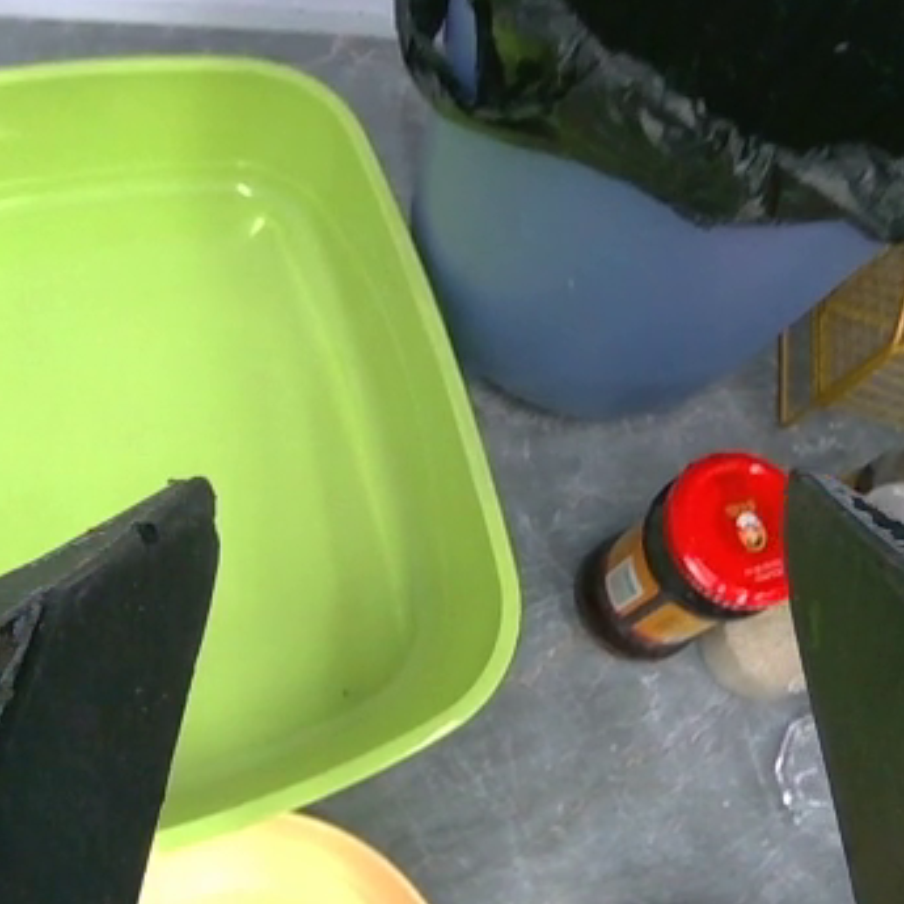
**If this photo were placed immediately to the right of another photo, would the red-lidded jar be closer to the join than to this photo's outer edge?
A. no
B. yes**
A. no

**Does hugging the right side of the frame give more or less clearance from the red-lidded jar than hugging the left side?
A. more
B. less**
B. less

